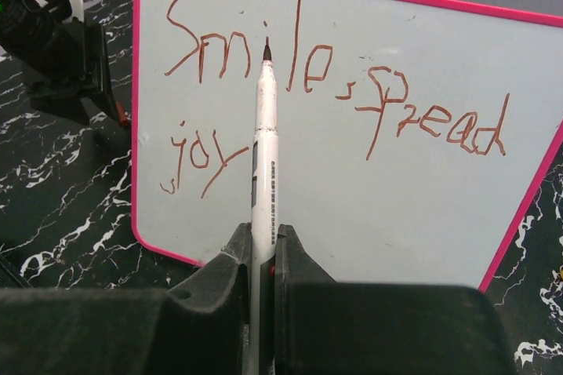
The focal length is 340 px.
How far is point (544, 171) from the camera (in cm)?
24.8
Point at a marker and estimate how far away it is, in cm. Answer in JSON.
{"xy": [264, 147], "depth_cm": 12.6}
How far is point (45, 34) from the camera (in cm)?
33.6
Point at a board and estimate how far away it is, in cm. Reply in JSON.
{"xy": [433, 88], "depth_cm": 24.9}
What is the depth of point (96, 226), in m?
0.409
